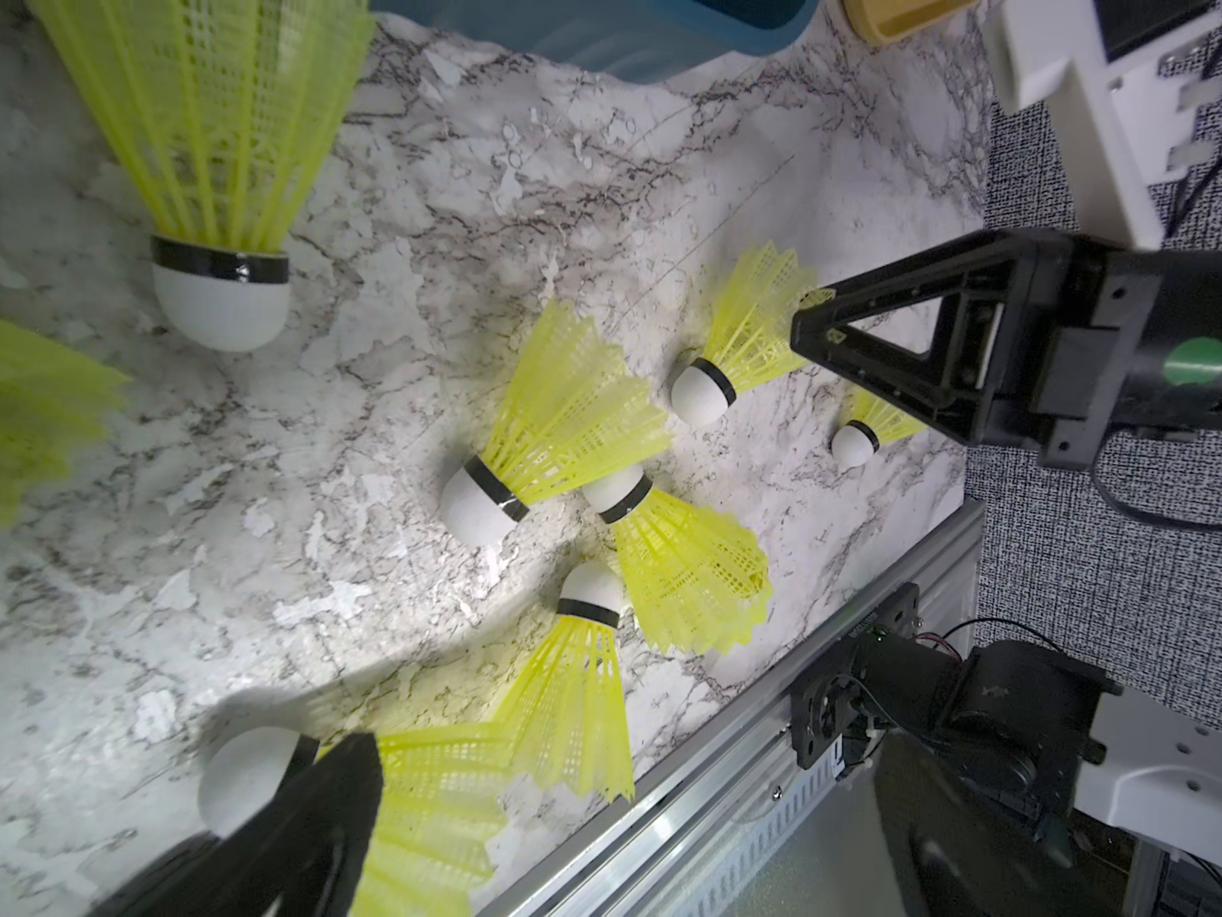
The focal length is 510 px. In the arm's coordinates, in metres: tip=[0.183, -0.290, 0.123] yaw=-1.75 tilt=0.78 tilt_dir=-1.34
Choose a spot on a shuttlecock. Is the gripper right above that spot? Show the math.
Shuttlecock: at (214, 87)
Spot straight below the gripper: (402, 577)
Gap right in the picture ≈ -0.040 m
Gap up in the picture ≈ 0.117 m
Picture right, in the arm's axes = (cos(yaw), sin(yaw)) = (cos(-1.75), sin(-1.75)) = (-0.178, -0.984)
Picture up, in the arm's axes = (-sin(yaw), cos(yaw)) = (0.984, -0.178)
Move = gap right * picture right + gap up * picture up = -0.040 * (-0.178, -0.984) + 0.117 * (0.984, -0.178) = (0.122, 0.019) m
Goal = tip + move = (0.183, -0.290) + (0.122, 0.019) = (0.305, -0.271) m
Distance to move = sqrt(0.122^2 + 0.019^2) = 0.123 m
Lined up (within 0.02 m)? 0.123 >= 0.02, so no
